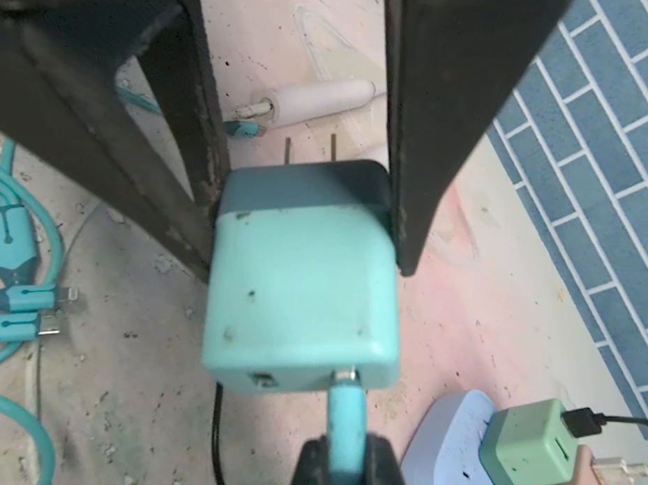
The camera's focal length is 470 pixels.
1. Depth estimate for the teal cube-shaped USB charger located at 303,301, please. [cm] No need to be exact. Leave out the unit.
9
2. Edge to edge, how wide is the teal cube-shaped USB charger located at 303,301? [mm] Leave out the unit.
39
